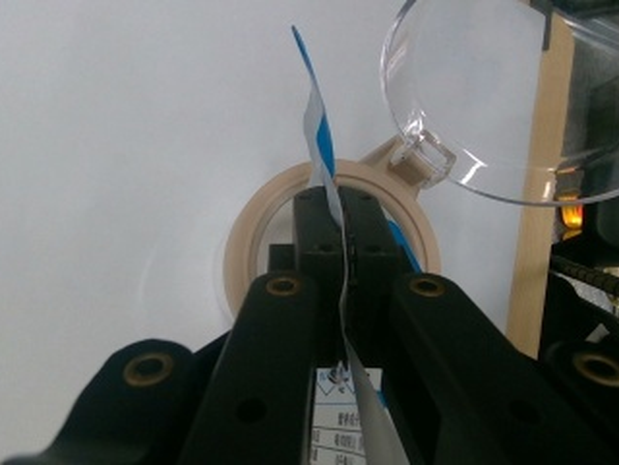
Prompt: Along the viewing direction, how far away is the surface at (14,440)?
Response: Approximately 19.2 centimeters.

Prompt: please estimate depth for the surface at (8,345)
Response: Approximately 19.6 centimeters.

Prompt: I want to know how far the surface at (161,324) is from the camera.
Response: Approximately 21.6 centimeters.

